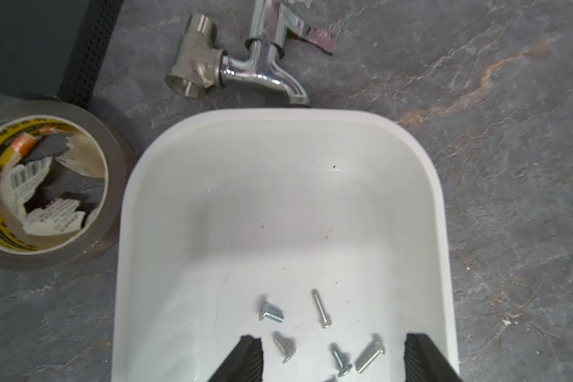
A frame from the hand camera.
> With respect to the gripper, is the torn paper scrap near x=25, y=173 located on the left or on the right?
left
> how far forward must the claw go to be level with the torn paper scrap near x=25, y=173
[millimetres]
107 mm
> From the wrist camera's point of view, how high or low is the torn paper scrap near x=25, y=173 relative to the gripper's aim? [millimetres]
up: 15 mm
